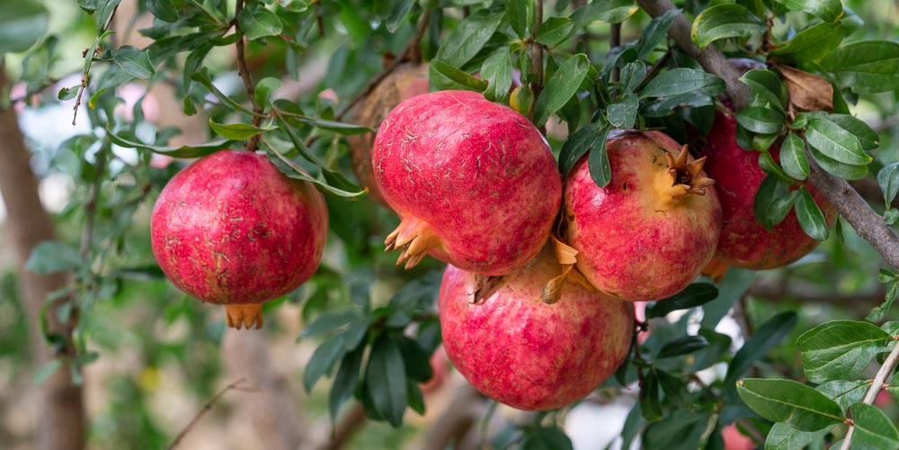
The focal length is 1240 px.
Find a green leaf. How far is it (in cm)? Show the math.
Pixel: (789, 403)
Edge pixels: (736, 387), (844, 418)
Apparent size = √((844 − 736)² + (418 − 387)²) = 112 px
Actual size ≈ 4.8 cm
Depth = focal length × actual size / apparent size = 1240 × 4.8 / 112 = 53.1 cm
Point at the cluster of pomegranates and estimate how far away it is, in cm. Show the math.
Pixel: (485, 231)
Edge pixels: (151, 226), (814, 242)
Apparent size = √((814 − 151)² + (242 − 226)²) = 663 px
Actual size ≈ 32.2 cm
Depth = focal length × actual size / apparent size = 1240 × 32.2 / 663 = 60.2 cm
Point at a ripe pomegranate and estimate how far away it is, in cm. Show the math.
Pixel: (532, 336)
Edge pixels: (440, 321), (626, 352)
Apparent size = √((626 − 440)² + (352 − 321)²) = 189 px
Actual size ≈ 9.3 cm
Depth = focal length × actual size / apparent size = 1240 × 9.3 / 189 = 61.0 cm
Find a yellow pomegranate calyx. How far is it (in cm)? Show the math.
Pixel: (413, 241)
Edge pixels: (385, 250), (434, 231)
Apparent size = √((434 − 385)² + (250 − 231)²) = 53 px
Actual size ≈ 2.5 cm
Depth = focal length × actual size / apparent size = 1240 × 2.5 / 53 = 58.5 cm
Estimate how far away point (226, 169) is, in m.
0.614
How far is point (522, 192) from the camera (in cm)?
56.2
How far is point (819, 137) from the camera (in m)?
0.581
